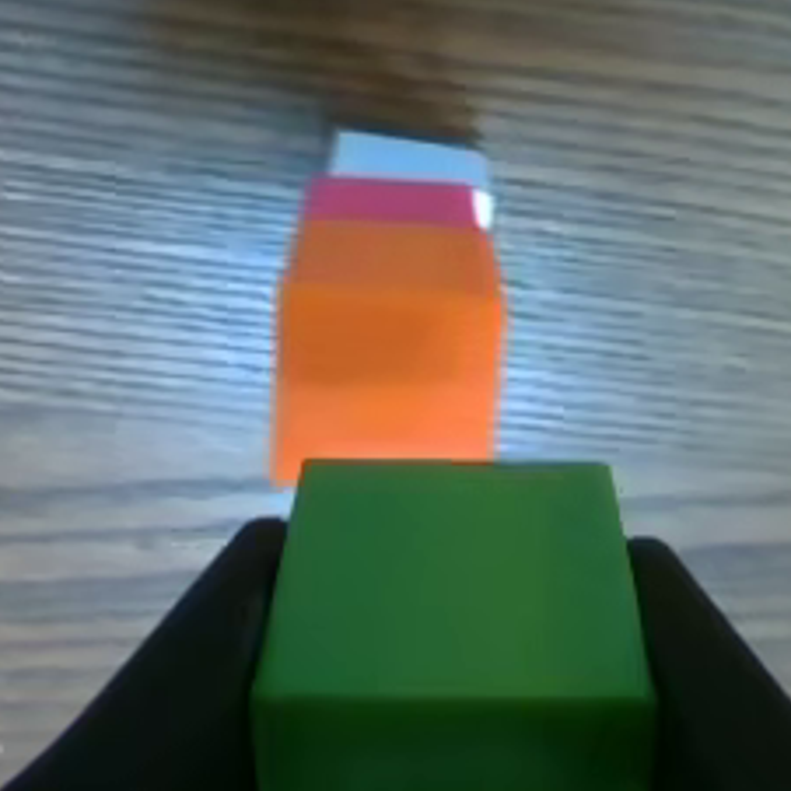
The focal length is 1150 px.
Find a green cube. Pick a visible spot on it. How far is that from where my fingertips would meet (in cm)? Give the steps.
Where the fingertips would meet: pixel (450, 591), depth ≈ 9.9 cm
Green cube: pixel (456, 687), depth ≈ 7.5 cm
Forward = object depth − fingertip depth = 7.5 − 9.9 = -2.4 cm
Right of the fingertips ≈ 0.0 cm
Down from the fingertips ≈ -0.1 cm
Distance = √(forward² + right² + down²) = √((-2.4)² + 0.0² + (-0.1)²) = 2.4 cm
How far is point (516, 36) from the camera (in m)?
0.194
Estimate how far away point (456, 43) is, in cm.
19.4
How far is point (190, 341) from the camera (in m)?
0.210
